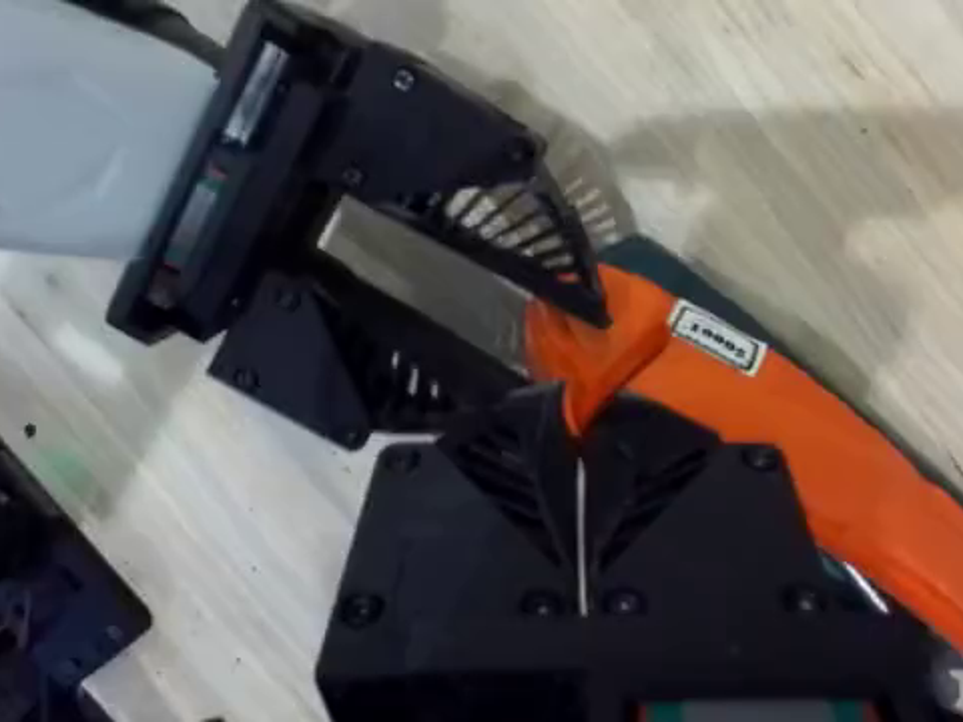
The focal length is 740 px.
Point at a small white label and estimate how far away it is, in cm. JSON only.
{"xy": [733, 347], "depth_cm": 26.5}
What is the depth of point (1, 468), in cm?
37.6
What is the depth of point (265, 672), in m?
0.390
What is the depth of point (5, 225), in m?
0.164
